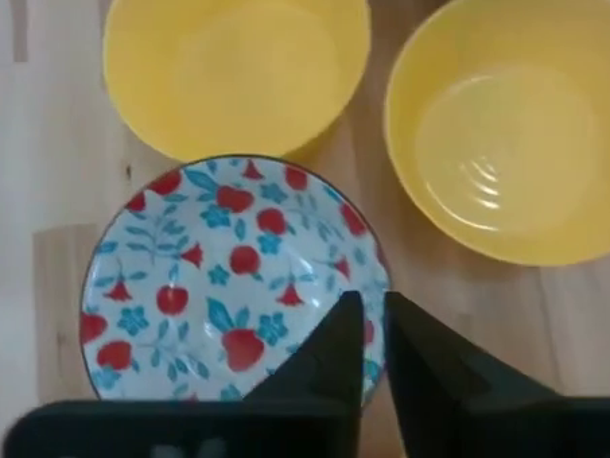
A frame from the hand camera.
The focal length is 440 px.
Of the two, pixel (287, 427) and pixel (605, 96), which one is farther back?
Pixel (605, 96) is more distant.

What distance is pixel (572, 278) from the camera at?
200 millimeters or so.

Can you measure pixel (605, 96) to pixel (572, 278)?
The distance is about 85 millimeters.

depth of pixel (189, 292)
Somewhere near 209 millimeters.

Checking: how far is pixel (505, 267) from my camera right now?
That's 206 millimeters.

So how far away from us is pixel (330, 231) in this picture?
Somewhere near 184 millimeters.

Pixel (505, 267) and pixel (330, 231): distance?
About 90 millimeters, straight-line.

